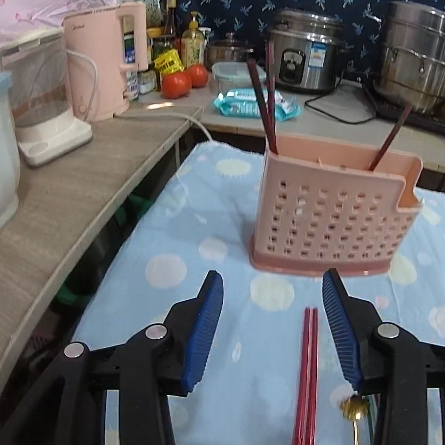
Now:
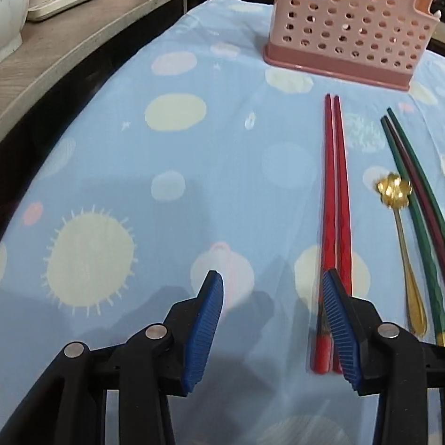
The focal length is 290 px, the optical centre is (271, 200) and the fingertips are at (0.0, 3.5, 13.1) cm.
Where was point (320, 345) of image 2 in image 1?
out of view
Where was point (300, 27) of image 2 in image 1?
[283, 239]
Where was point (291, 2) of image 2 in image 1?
[273, 218]
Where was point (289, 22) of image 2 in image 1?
[272, 235]
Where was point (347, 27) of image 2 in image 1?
[328, 236]
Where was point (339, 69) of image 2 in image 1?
[321, 268]
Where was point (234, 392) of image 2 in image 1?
out of view
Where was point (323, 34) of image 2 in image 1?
[305, 243]
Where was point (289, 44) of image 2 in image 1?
[273, 253]
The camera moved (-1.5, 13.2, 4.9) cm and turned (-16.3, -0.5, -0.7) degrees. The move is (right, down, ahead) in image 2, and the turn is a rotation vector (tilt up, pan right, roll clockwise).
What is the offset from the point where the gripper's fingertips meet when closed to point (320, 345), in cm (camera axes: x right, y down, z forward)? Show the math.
Same point in image 1: out of view, so can't triangulate
Depth by eye ≈ 13.4 cm
Right of the camera ≈ 2.5 cm
Down from the camera ≈ 7.5 cm
From the fingertips = (right, down, depth) - fingertips = (2.5, 7.5, 13.4) - (0.0, 3.5, 13.1) = (2.5, 4.0, 0.3) cm
Between the fingers? no
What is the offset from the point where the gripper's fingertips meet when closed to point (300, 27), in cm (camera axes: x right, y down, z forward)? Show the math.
Same point in image 1: (283, 239)
Lens distortion: too large to triangulate
Depth by eye ≈ 25.9 cm
Right of the camera ≈ 3.0 cm
Down from the camera ≈ -17.7 cm
From the fingertips = (right, down, depth) - fingertips = (3.0, -17.7, 25.9) - (0.0, 3.5, 13.1) = (3.0, -21.2, 12.8) cm
Between the fingers? no
